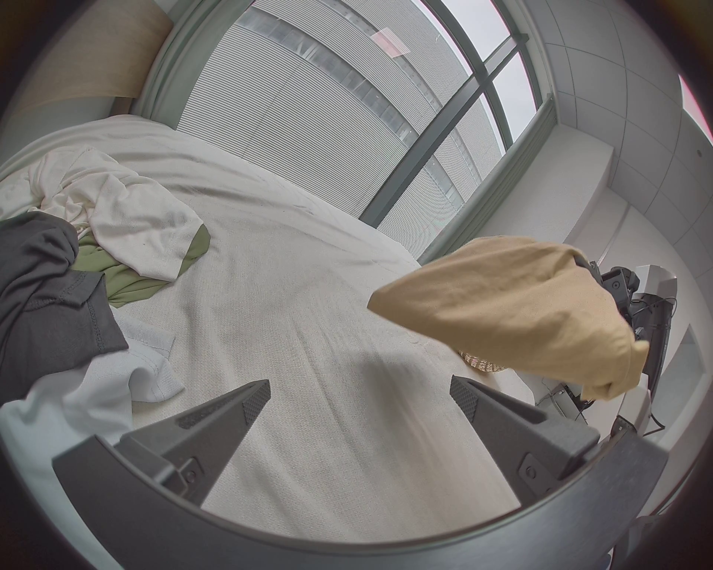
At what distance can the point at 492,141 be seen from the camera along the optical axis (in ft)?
4.188

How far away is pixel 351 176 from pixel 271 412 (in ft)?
4.441

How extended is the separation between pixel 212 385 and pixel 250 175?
0.695 metres

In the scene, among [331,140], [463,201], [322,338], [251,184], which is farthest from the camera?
[463,201]

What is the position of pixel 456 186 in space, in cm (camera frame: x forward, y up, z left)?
(145.0, 87.0, -88.9)

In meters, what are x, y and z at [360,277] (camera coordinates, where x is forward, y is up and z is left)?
(0.458, 0.020, -0.011)

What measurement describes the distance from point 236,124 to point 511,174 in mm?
2316

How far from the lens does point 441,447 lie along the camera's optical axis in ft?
0.642

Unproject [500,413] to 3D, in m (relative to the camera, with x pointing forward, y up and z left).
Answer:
(0.052, -0.048, -0.054)

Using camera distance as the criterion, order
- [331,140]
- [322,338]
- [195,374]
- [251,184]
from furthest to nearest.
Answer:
1. [331,140]
2. [251,184]
3. [322,338]
4. [195,374]

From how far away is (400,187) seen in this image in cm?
126.4

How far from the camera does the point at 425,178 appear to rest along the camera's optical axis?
51.08 inches

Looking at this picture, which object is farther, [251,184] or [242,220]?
[251,184]

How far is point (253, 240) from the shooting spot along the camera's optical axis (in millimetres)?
299

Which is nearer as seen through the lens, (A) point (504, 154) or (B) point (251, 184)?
(B) point (251, 184)

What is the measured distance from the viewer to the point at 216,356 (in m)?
0.139

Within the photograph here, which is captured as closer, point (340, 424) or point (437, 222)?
point (340, 424)

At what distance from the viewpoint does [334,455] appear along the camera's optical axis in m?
0.133

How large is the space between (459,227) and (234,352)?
192.1 centimetres

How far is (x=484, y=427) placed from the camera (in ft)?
0.197

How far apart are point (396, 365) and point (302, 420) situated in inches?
7.09

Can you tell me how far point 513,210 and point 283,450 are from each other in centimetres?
239.7

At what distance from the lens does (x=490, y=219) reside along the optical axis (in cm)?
171.8
